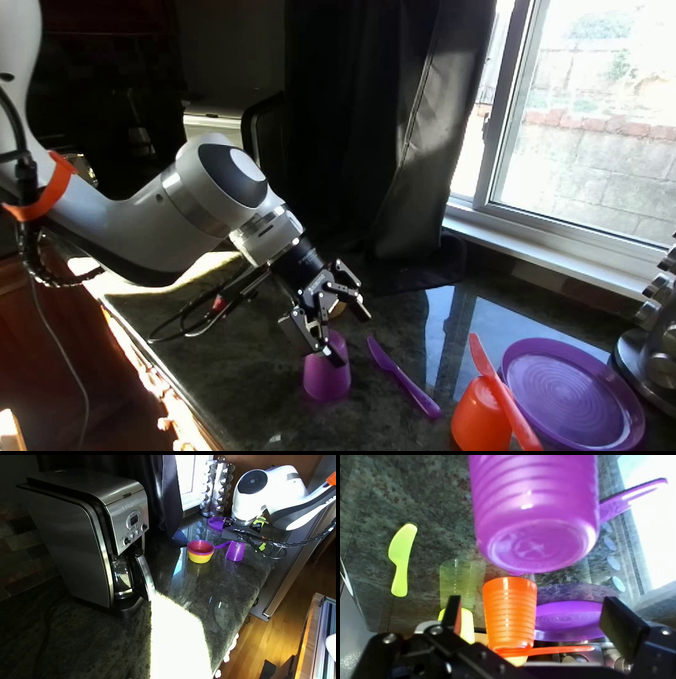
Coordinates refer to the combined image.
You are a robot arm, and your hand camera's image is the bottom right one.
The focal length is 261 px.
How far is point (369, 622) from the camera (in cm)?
53.6
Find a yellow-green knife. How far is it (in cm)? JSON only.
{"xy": [400, 559], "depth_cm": 30.3}
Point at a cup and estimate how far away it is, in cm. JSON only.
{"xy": [533, 502], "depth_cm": 10.3}
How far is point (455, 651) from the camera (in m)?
0.094
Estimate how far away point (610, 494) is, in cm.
20.4
